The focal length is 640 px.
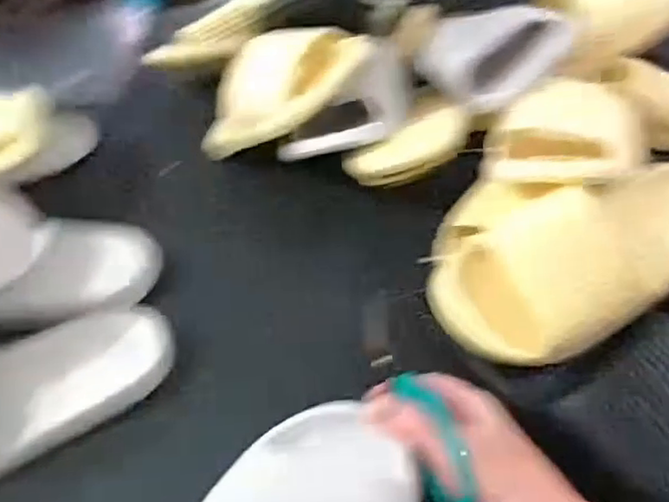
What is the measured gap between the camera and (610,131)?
0.513 m

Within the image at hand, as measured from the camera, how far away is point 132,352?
0.503 meters

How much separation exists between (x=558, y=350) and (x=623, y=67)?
0.376 meters

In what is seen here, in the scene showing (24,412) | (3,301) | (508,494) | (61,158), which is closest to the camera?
(508,494)

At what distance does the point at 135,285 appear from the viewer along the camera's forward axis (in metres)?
0.572

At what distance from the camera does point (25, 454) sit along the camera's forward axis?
18.72 inches

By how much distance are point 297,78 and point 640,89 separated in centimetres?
35.9

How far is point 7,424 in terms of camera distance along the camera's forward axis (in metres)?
0.468

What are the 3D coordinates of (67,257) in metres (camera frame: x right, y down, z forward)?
(-0.244, 0.006, 0.589)

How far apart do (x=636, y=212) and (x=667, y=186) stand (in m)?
0.050

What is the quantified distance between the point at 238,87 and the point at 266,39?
0.051 meters

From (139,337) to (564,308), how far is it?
321 millimetres

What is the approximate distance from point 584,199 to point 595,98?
123 mm

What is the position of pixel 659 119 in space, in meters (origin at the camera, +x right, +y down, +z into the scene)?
(0.339, -0.138, 0.653)

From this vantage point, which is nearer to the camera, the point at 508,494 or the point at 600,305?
the point at 508,494

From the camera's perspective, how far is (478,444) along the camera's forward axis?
34.2 centimetres

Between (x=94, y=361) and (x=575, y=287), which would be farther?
(x=94, y=361)

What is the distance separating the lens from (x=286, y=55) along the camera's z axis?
57.9 centimetres

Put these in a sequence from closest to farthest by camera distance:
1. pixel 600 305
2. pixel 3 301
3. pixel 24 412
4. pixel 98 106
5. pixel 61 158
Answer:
pixel 600 305 < pixel 24 412 < pixel 3 301 < pixel 61 158 < pixel 98 106

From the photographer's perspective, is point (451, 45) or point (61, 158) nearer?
point (451, 45)

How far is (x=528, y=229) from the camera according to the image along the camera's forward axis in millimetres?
434

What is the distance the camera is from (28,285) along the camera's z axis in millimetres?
562

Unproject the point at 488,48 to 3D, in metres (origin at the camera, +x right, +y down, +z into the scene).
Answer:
(0.138, -0.182, 0.567)
